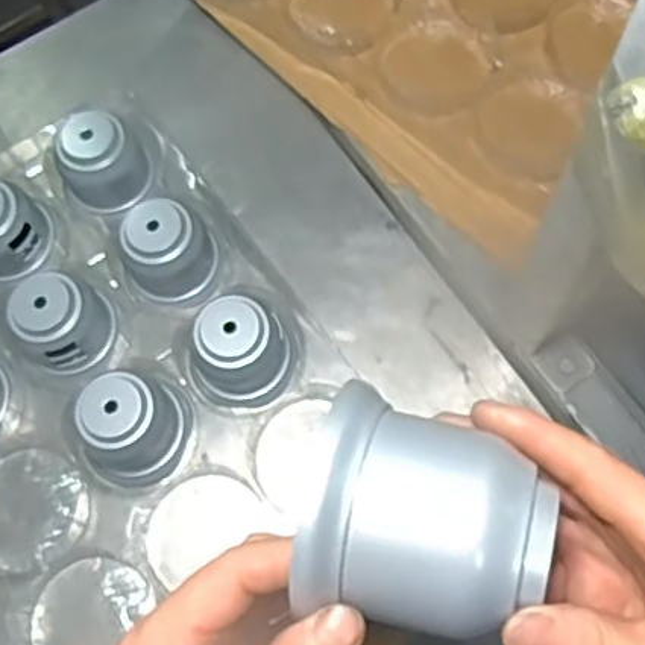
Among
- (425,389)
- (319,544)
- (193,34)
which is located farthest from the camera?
(193,34)

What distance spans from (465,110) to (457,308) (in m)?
0.18

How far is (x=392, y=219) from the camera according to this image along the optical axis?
0.78m

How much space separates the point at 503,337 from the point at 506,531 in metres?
0.45

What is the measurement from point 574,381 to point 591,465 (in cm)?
39.7

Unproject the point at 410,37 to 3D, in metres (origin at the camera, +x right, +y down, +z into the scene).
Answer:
(0.082, -0.267, 0.789)

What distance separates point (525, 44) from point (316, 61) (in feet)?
0.64

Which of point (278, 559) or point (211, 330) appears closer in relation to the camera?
point (278, 559)

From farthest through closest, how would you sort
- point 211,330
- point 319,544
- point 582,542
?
point 211,330, point 582,542, point 319,544

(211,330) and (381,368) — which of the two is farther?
(381,368)

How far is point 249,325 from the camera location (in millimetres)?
667

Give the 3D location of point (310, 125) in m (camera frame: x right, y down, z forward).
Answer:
(-0.012, -0.191, 0.819)

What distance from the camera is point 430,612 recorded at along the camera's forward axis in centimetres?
29.0

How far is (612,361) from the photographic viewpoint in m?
0.70

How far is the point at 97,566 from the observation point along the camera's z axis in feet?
2.39

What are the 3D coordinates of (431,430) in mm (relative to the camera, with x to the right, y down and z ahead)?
(40, 39, 311)

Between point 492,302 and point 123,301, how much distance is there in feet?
1.06

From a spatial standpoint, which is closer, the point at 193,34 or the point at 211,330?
the point at 211,330

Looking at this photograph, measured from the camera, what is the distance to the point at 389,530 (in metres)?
0.29

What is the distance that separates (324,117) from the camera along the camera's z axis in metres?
0.79

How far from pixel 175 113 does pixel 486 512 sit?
625mm

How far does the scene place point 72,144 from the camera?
735 mm

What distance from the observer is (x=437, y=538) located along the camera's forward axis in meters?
0.29
